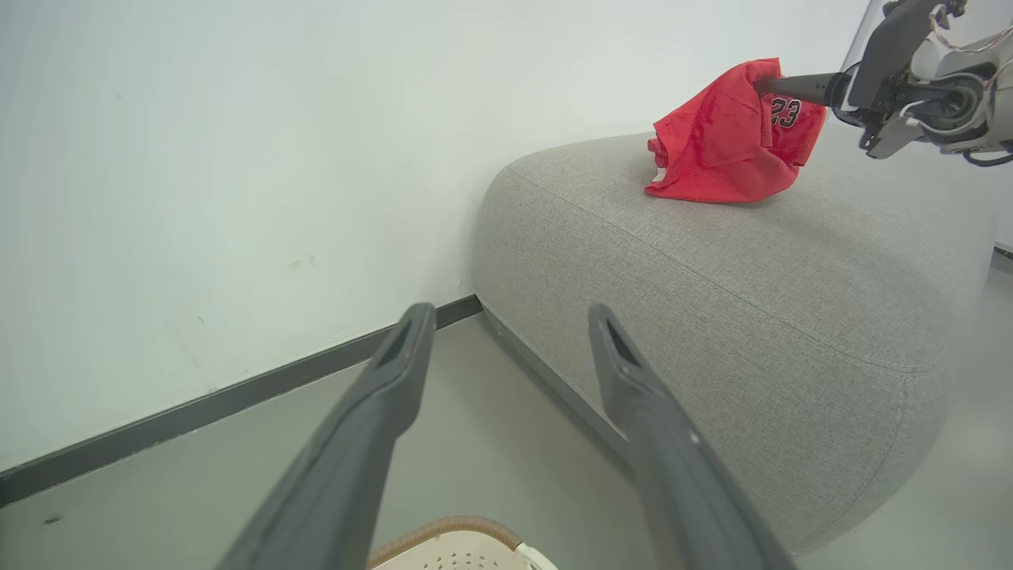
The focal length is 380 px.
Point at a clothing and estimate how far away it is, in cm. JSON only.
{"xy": [733, 145], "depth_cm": 38.5}
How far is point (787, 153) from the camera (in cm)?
43.0
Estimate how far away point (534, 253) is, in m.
0.499
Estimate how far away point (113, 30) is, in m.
0.295
